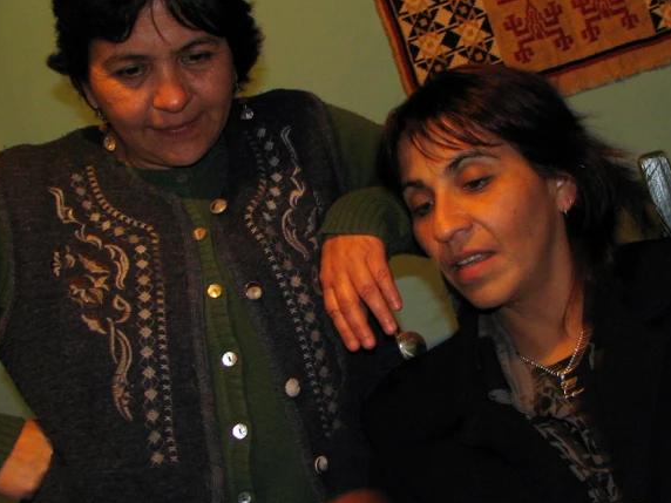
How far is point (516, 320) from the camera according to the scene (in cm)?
135

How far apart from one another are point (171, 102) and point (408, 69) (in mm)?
1120

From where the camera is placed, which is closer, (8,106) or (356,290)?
(356,290)

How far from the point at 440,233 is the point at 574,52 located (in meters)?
1.10

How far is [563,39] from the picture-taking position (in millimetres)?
2161

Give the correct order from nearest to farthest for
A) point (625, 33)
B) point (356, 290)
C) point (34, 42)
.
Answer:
point (356, 290) → point (625, 33) → point (34, 42)

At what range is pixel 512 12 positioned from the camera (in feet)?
7.15

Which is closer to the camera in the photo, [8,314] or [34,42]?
[8,314]

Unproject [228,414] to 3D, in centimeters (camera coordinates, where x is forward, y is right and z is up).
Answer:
(127, -15, -23)

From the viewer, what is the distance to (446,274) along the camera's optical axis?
4.26ft

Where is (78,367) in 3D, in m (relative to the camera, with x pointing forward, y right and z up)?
(1.28, -0.36, -0.16)

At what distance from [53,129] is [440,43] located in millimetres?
1115

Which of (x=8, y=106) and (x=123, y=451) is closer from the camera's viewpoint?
(x=123, y=451)

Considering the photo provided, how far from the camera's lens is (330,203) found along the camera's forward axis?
1.44 m

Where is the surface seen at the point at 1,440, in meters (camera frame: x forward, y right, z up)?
(1.27, -0.47, -0.26)

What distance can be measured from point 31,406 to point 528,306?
0.74 meters

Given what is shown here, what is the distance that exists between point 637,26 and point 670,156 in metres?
0.32

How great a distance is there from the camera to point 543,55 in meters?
2.17

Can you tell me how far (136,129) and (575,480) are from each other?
30.7 inches

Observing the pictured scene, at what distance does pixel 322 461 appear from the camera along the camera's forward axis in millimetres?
1298

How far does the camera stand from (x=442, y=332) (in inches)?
91.0

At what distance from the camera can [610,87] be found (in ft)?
7.07

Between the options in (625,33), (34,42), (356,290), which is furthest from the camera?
(34,42)
